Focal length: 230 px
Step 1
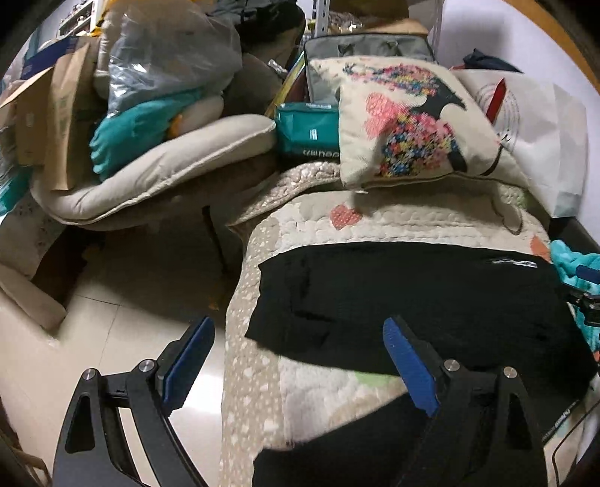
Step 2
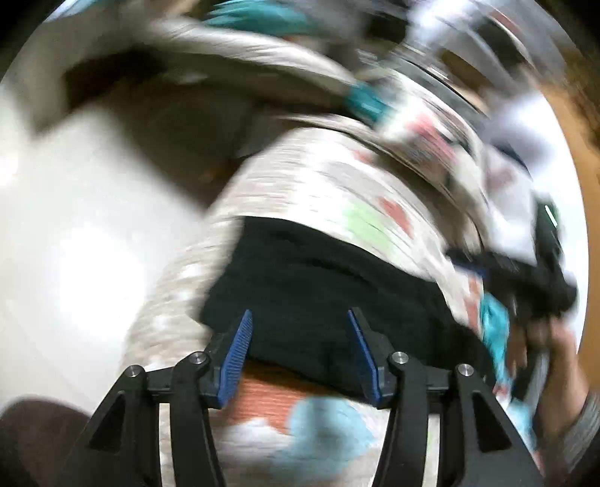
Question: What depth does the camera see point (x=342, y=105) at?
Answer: 43.6 centimetres.

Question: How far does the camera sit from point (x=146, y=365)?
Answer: 13.2 centimetres.

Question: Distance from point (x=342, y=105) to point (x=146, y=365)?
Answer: 55.9 centimetres.

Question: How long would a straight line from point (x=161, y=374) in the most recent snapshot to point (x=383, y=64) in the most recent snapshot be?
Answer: 98.1 centimetres.

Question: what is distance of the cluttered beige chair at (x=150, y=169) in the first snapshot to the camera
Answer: 27.6 centimetres.

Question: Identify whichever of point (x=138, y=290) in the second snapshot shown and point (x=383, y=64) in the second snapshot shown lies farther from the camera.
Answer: Point (x=383, y=64) in the second snapshot shown.

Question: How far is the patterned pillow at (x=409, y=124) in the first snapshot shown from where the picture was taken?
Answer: 25.6 centimetres.

